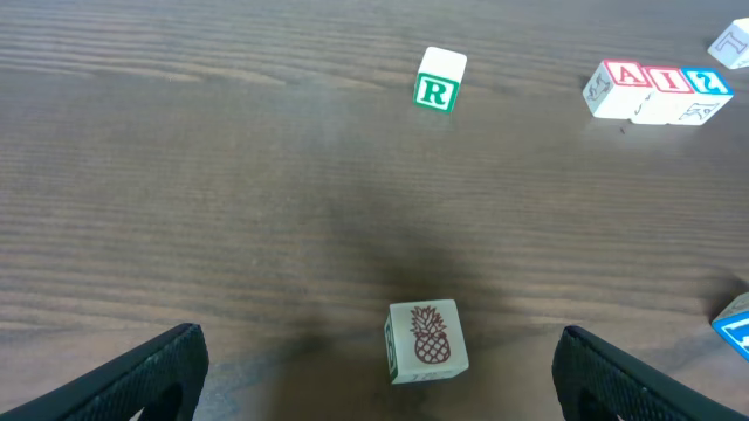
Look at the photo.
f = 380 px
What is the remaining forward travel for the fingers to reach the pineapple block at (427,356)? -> Around 43 mm
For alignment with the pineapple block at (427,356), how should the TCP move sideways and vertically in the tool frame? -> 21 mm to the right; 50 mm down
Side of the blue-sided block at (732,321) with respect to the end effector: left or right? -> Right
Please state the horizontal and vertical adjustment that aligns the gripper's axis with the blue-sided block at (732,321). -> 184 mm to the right; 64 mm down
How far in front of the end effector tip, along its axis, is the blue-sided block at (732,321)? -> Around 80 mm
